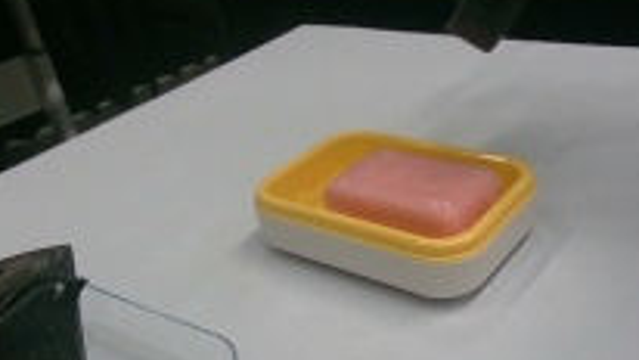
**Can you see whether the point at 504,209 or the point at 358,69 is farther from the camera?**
the point at 358,69

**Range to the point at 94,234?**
16.4 inches

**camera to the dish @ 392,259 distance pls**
11.9 inches

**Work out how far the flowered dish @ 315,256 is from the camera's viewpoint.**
not in frame

